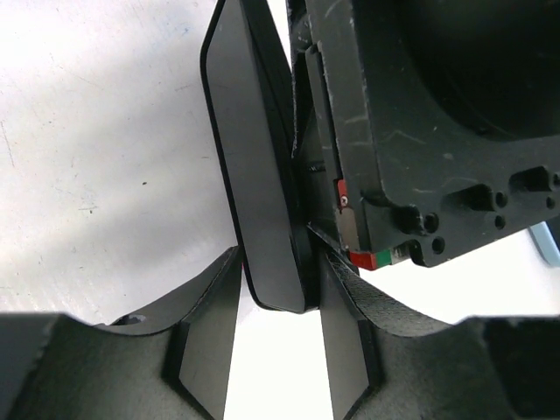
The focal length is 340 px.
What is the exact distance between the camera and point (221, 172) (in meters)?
0.202

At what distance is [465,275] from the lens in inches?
9.44

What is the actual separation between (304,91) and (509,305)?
0.789 ft

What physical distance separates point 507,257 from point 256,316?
19.0 centimetres

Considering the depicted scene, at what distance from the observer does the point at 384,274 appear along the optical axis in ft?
0.733

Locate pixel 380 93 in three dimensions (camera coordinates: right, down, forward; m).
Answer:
(0.020, -0.025, 0.071)

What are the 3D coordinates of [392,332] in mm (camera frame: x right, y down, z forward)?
(20, 21, 61)

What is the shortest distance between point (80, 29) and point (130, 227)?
0.378ft

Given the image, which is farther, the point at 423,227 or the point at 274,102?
the point at 274,102

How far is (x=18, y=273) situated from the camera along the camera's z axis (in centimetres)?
17.1

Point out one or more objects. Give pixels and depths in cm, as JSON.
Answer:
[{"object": "phone", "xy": [255, 175], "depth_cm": 15.1}]

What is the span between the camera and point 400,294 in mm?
225

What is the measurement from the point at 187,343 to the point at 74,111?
17.1cm

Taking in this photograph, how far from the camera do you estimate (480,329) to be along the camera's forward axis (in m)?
0.033

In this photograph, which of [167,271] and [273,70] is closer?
[273,70]

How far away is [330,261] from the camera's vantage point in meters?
0.123

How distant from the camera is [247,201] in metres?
0.167

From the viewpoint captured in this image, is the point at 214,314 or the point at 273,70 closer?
the point at 214,314
